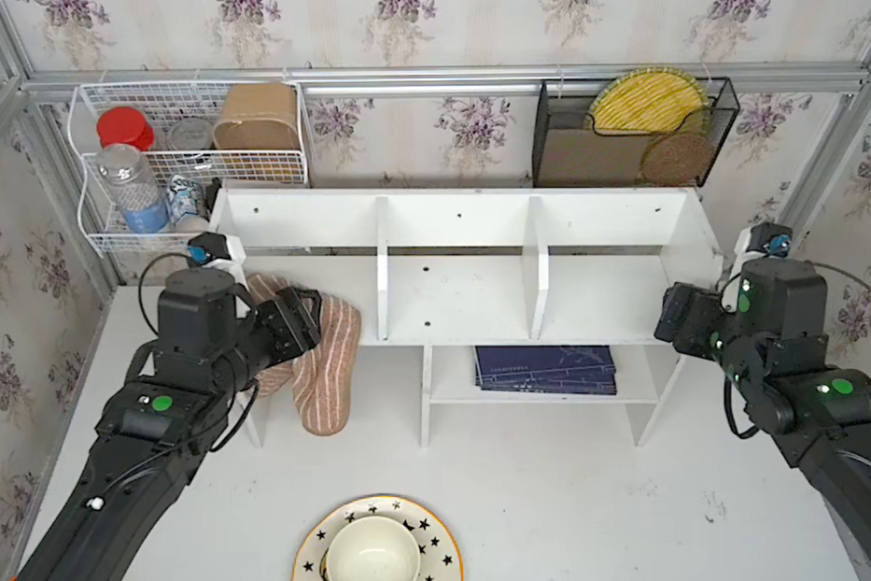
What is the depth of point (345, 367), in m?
0.799
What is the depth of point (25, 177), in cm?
102.0
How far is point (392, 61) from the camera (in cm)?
98.3
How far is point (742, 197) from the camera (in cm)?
115.6
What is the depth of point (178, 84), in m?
0.939
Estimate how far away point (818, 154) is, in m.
1.071
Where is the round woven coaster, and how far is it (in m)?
(681, 158), 0.989 m
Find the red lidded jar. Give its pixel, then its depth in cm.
(124, 124), 93.4 cm
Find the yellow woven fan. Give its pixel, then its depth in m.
(648, 99), 0.960 m
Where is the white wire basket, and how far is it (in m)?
(156, 152), 0.932 m
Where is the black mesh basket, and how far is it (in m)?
(566, 148), 0.984 m
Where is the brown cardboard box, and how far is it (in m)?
(259, 116), 0.885 m
